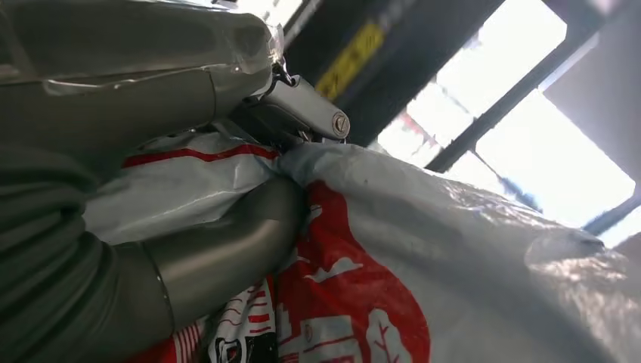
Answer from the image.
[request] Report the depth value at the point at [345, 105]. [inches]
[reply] It's 14.2 in away.
